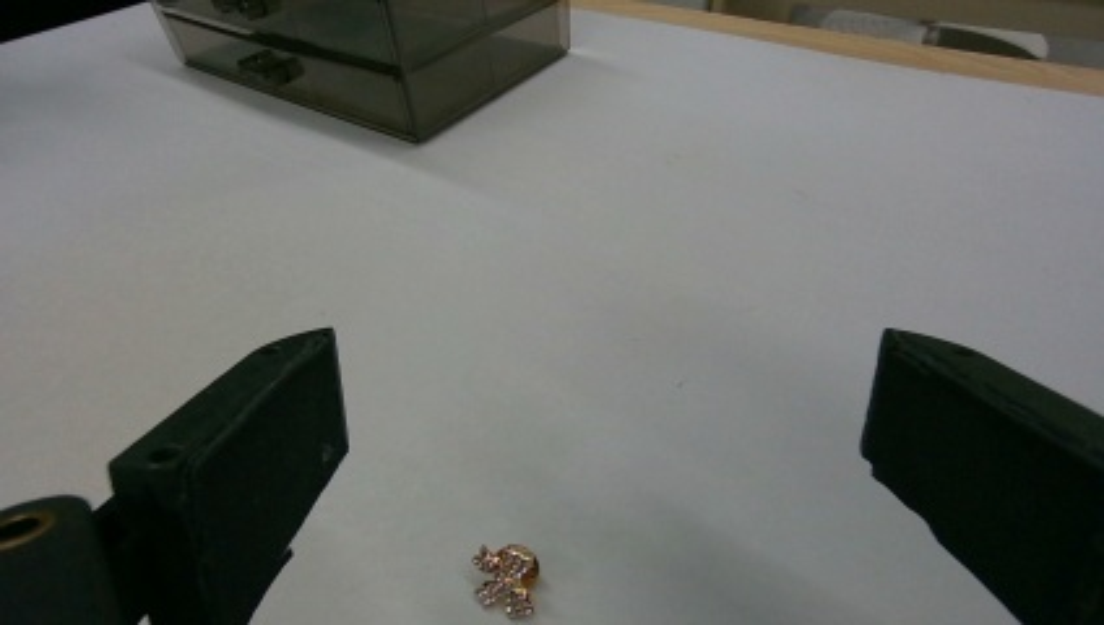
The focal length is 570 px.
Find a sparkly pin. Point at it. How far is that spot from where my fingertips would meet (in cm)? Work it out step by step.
Where the fingertips would meet: at (595, 345), depth ~ 11.2 cm
Sparkly pin: at (506, 579), depth ~ 12.9 cm
Forward = object depth - fingertip depth = 12.9 - 11.2 = 1.7 cm
Right of the fingertips ~ -1.9 cm
Down from the fingertips ~ 5.5 cm
Distance = sqrt(forward**2 + right**2 + down**2) = sqrt(1.7**2 + (-1.9)**2 + 5.5**2) = 6.1 cm
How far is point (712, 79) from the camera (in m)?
0.314
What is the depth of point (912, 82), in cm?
29.9
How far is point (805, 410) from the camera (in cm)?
15.9
